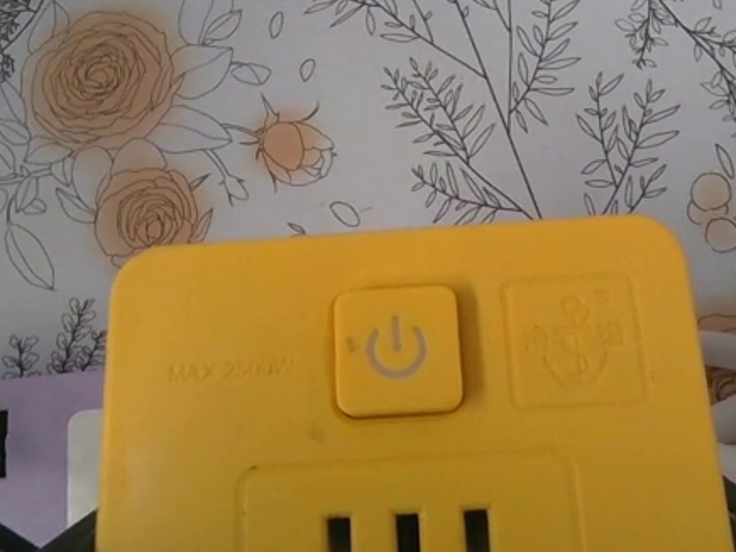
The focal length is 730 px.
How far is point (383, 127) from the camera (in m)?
0.178
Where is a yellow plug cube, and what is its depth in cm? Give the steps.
Location: (415, 480)
Edges: (105, 437), (713, 437)
Span in the image = 713 - 105 = 608 px
True span ≈ 5.9 cm
Depth = focal length * true span / span in the image = 730 * 5.9 / 608 = 7.1 cm
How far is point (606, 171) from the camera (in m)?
0.170
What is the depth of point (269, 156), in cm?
17.9
